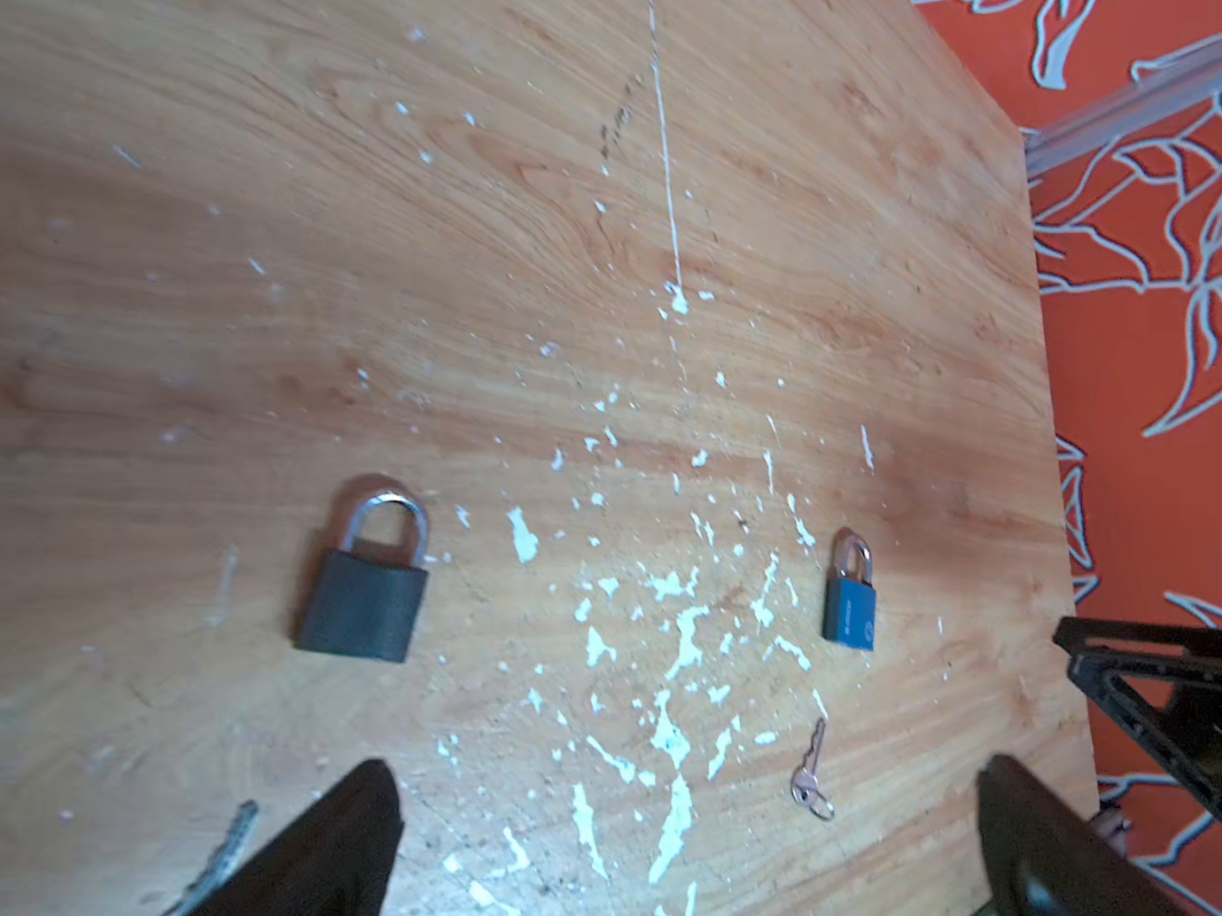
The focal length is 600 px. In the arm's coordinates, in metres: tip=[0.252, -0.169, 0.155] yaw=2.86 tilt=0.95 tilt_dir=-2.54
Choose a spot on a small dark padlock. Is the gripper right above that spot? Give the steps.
Small dark padlock: at (359, 620)
Spot straight below the gripper: (393, 685)
Error right in the picture ≈ -0.015 m
Error up in the picture ≈ 0.021 m
Picture right, in the arm's axes = (cos(yaw), sin(yaw)) = (cos(2.86), sin(2.86)) = (-0.961, 0.278)
Picture up, in the arm's axes = (-sin(yaw), cos(yaw)) = (-0.278, -0.961)
Move = error right · picture right + error up · picture up = -0.015 · (-0.961, 0.278) + 0.021 · (-0.278, -0.961) = (0.009, -0.024) m
Goal = tip + move = (0.252, -0.169) + (0.009, -0.024) = (0.261, -0.193) m
Length of the move = √(0.009² + (-0.024)²) = 0.026 m
Lined up (within 0.02 m)? 0.026 ≥ 0.02, so no
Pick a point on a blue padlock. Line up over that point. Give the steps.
Blue padlock: at (849, 602)
Spot straight below the gripper: (393, 685)
Error right in the picture ≈ 0.243 m
Error up in the picture ≈ 0.020 m
Picture right, in the arm's axes = (cos(yaw), sin(yaw)) = (cos(2.86), sin(2.86)) = (-0.961, 0.278)
Picture up, in the arm's axes = (-sin(yaw), cos(yaw)) = (-0.278, -0.961)
Move = error right · picture right + error up · picture up = 0.243 · (-0.961, 0.278) + 0.020 · (-0.278, -0.961) = (-0.239, 0.048) m
Goal = tip + move = (0.252, -0.169) + (-0.239, 0.048) = (0.013, -0.121) m
Length of the move = √((-0.239)² + 0.048²) = 0.244 m
Lined up to begin with (within 0.02 m)? 0.244 ≥ 0.02, so no
